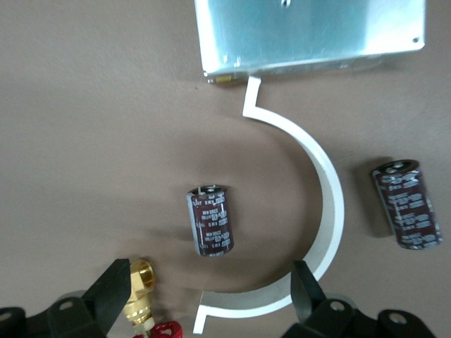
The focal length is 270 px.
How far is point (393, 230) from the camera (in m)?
0.208
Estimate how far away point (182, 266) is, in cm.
22.8
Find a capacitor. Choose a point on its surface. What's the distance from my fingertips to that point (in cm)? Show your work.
Where the fingertips would meet: at (210, 275), depth: about 16.4 cm
Capacitor: at (211, 220), depth: about 19.3 cm
Ahead = object depth - fingertip depth = 19.3 - 16.4 = 2.9 cm
Right of the fingertips: about -0.1 cm
Down from the fingertips: about -2.8 cm
Total distance = sqrt(ahead^2 + right^2 + down^2) = sqrt(2.9^2 + (-0.1)^2 + (-2.8)^2) = 4.0 cm
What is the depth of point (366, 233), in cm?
22.2
